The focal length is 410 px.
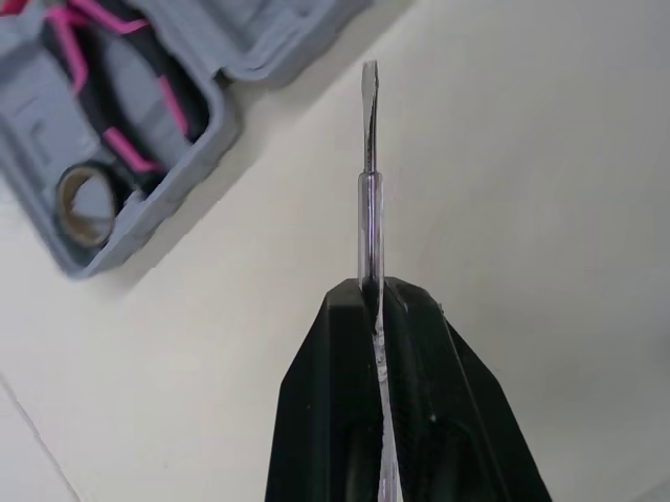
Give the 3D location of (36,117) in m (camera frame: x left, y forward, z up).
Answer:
(0.157, 0.213, 0.070)

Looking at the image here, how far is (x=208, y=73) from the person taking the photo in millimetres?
167

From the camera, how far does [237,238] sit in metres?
0.182

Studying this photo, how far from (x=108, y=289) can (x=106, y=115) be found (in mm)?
86

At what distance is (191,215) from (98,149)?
59 millimetres

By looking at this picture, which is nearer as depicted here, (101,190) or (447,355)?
(447,355)

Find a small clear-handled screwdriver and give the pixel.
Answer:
(369,157)

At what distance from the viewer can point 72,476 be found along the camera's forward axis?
0.234 meters

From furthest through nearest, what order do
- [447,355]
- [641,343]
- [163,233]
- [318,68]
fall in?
[163,233] → [318,68] → [641,343] → [447,355]

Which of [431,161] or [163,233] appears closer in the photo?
[431,161]

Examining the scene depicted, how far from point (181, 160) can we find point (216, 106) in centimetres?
2.7

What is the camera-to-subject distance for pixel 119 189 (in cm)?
19.4

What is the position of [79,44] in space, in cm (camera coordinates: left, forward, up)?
(12.1, 19.2, 9.7)

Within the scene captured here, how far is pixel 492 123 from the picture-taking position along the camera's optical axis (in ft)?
0.481

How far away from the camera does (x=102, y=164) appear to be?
197 mm

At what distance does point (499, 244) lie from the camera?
14.8 centimetres

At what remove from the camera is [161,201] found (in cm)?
18.1

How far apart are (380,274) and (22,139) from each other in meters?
0.225
